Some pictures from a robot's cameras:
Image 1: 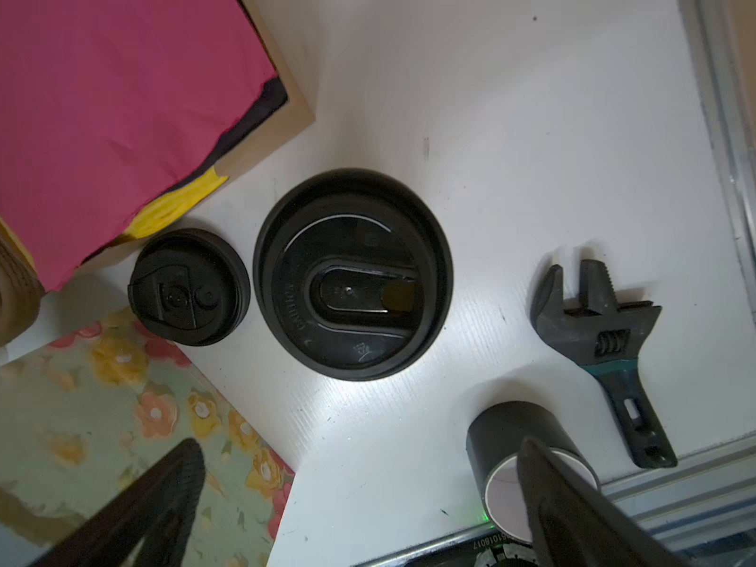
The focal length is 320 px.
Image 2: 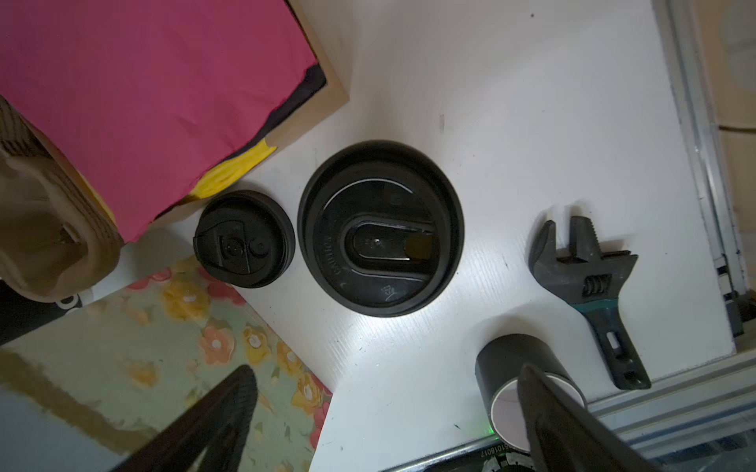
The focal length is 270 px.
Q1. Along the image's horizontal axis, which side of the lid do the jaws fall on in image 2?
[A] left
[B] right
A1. [B]

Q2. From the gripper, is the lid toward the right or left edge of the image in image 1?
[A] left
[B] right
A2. [A]

